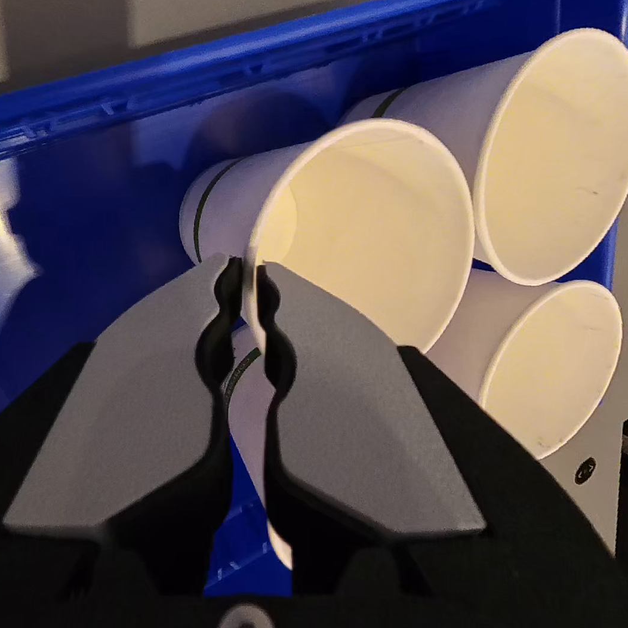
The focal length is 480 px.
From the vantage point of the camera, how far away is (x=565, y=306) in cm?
22.9

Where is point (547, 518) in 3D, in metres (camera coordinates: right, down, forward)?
(0.030, 0.027, 0.070)

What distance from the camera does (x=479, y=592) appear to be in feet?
0.20

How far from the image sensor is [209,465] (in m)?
0.07

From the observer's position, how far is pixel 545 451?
0.830 ft

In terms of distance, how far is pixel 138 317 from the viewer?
0.318ft

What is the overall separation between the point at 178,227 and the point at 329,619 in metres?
0.21

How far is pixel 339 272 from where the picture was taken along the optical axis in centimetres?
19.6

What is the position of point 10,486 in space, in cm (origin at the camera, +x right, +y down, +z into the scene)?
(-4.2, 2.4, 6.2)

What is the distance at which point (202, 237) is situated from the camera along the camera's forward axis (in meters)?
0.19

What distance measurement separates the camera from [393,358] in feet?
0.31

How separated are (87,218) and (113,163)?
0.03m

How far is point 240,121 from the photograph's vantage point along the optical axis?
230 millimetres

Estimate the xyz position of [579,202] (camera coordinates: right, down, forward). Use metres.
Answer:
(0.108, -0.047, 0.216)
